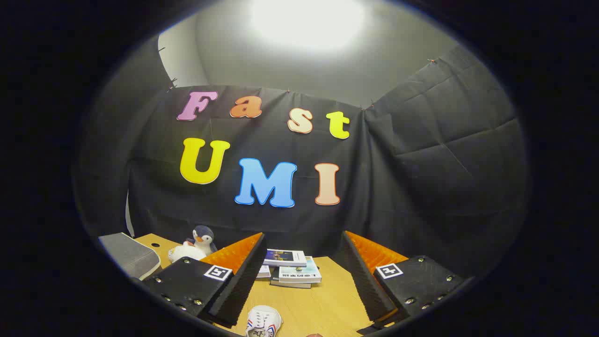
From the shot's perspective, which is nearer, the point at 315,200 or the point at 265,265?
the point at 265,265

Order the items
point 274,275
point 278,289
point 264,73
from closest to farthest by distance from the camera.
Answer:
point 278,289 → point 274,275 → point 264,73

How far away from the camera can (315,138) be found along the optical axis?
1045mm

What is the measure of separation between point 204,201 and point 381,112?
133.3 cm

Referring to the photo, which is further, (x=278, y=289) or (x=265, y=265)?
(x=265, y=265)

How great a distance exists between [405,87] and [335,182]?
87.5 centimetres

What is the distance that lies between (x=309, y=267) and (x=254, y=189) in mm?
579

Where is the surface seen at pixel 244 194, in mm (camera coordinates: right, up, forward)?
(-352, -132, 852)

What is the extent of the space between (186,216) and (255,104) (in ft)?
3.327

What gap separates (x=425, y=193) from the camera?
55.1 centimetres

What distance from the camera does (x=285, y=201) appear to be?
90.4 cm

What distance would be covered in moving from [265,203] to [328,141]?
0.646 meters

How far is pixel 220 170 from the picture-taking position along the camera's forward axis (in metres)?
0.846

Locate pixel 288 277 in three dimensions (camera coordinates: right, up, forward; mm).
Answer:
(-55, -429, 434)

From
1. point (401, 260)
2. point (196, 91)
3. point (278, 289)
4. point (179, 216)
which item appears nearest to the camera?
point (401, 260)

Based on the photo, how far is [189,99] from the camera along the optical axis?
841mm

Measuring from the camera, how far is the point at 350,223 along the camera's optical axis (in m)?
0.917

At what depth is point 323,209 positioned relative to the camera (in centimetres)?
93.9

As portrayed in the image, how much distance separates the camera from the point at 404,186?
695 mm

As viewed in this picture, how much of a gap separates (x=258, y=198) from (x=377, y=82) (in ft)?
8.213

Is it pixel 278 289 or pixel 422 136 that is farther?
pixel 422 136

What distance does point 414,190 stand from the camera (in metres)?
0.615

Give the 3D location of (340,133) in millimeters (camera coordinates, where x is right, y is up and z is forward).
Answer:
(276, 353, 1098)
